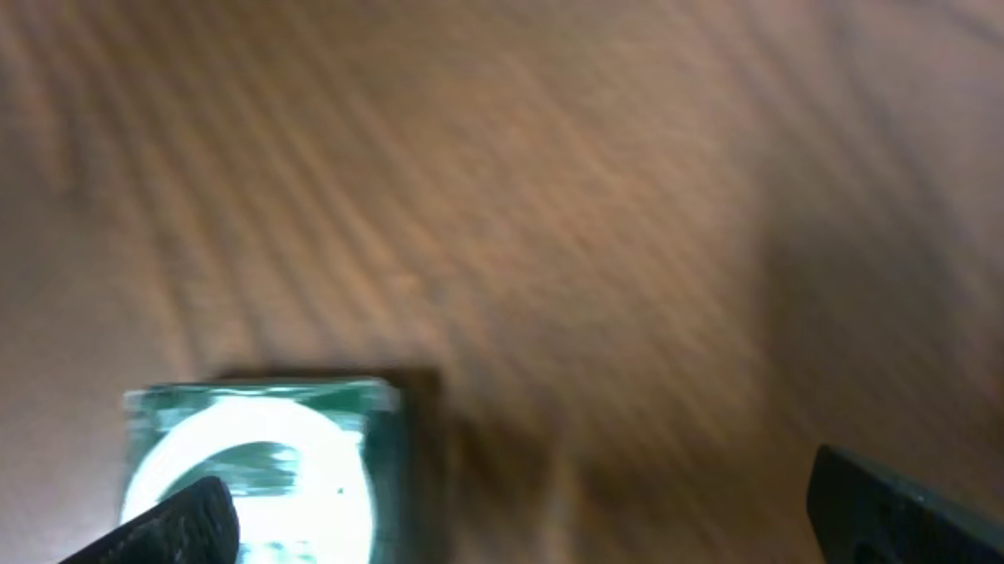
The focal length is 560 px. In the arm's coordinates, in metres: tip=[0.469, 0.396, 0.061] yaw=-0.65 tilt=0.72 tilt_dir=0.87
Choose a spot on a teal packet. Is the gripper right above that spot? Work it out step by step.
Teal packet: pixel (300, 443)
Where the gripper would land: (496, 499)
Error right in the picture ≈ -0.047 m
Error up in the picture ≈ 0.013 m
Picture right, in the arm's axes = (cos(yaw), sin(yaw)) = (cos(-0.65), sin(-0.65)) = (0.796, -0.605)
Picture up, in the arm's axes = (-sin(yaw), cos(yaw)) = (0.605, 0.796)
Move = error right × picture right + error up × picture up = -0.047 × (0.796, -0.605) + 0.013 × (0.605, 0.796) = (-0.030, 0.039) m
Target = tip + move = (0.469, 0.396) + (-0.030, 0.039) = (0.439, 0.435) m
Length of the move = √((-0.030)² + 0.039²) = 0.049 m
Lined up (within 0.02 m)? 0.049 ≥ 0.02, so no
